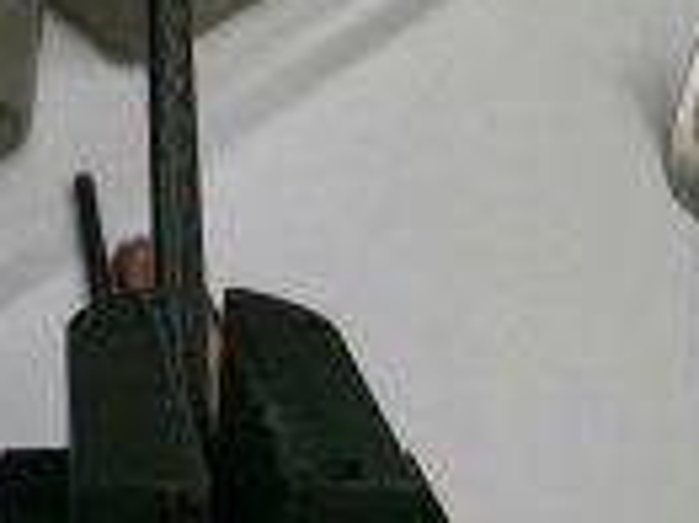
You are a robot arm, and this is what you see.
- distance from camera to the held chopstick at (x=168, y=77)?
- It's 0.128 m away.
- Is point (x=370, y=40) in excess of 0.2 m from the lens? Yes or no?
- yes
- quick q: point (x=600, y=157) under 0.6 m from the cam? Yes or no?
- yes
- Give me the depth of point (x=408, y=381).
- 0.244 m.
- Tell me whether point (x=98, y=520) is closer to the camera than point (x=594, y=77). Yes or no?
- yes
